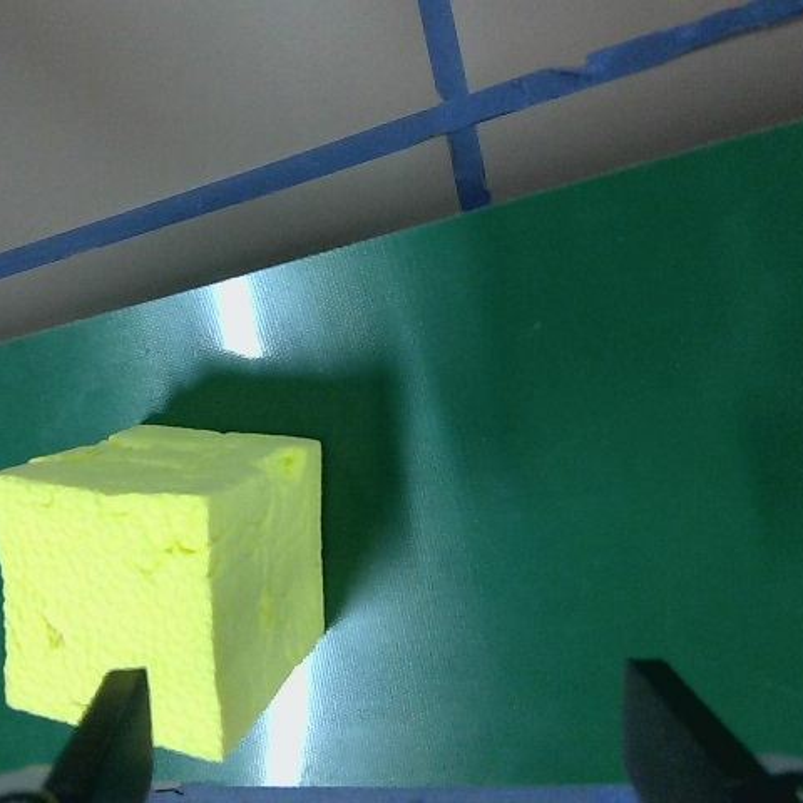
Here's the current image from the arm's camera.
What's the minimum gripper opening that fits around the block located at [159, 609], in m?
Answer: That'd be about 0.082 m.
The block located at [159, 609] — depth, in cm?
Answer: About 17.5 cm from the camera.
